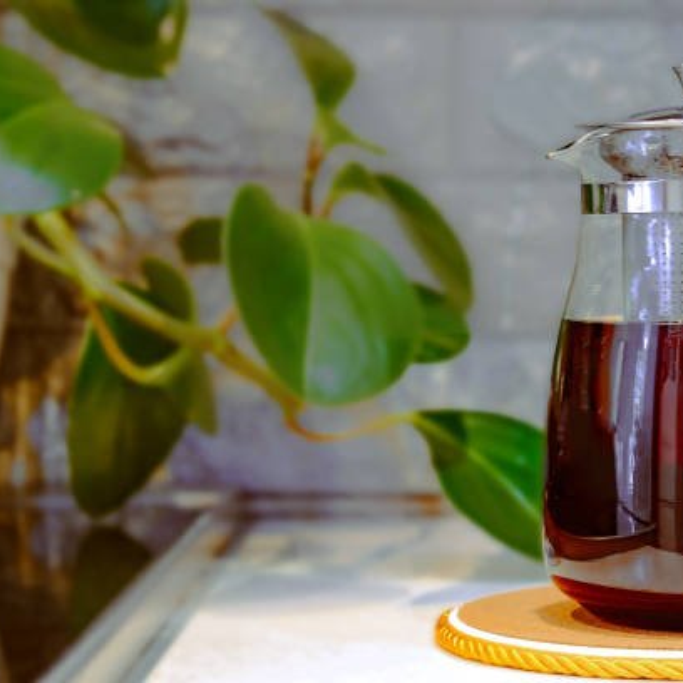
length of the green leaf at pixel (128, 407):
4.7 inches
3D distance between the plant stem at pixel (154, 317) and the green leaf at pixel (128, 407):
2.7 inches
sensor-to-green leaf at pixel (128, 407) distance:
45.8 inches
the green leaf at pixel (128, 407) width:
2.6 inches
